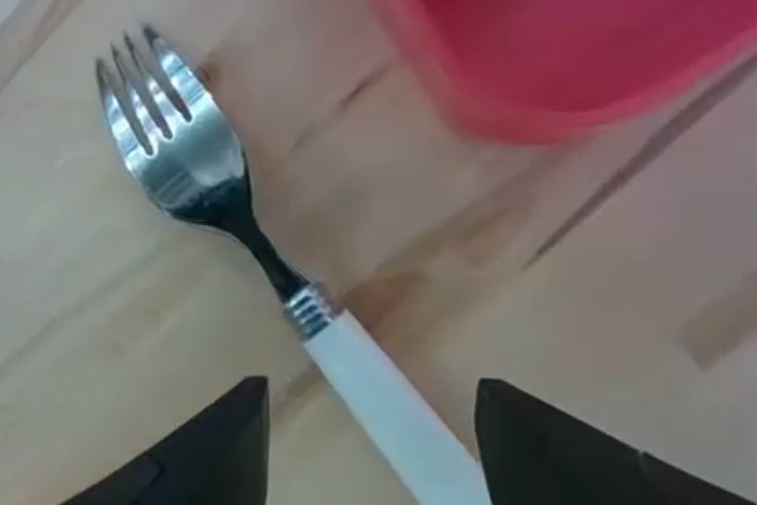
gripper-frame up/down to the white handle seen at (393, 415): Down 0.5 inches
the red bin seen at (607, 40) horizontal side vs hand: Right
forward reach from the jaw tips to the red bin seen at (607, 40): 1.6 inches
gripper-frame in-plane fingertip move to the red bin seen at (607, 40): Right 2.0 inches; up 2.6 inches
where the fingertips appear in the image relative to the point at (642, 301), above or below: Below
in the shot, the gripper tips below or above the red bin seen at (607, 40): Below
